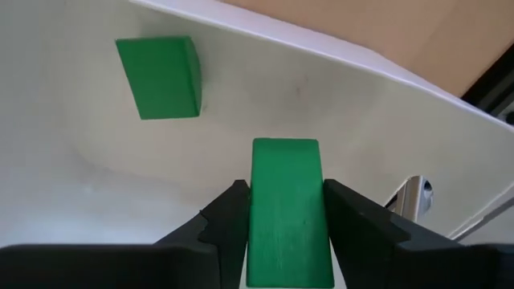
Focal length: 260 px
(1) Check the distance from my fingertips to the green block at (288, 210). Give it in inches. Digits only.
Solution: 0.7
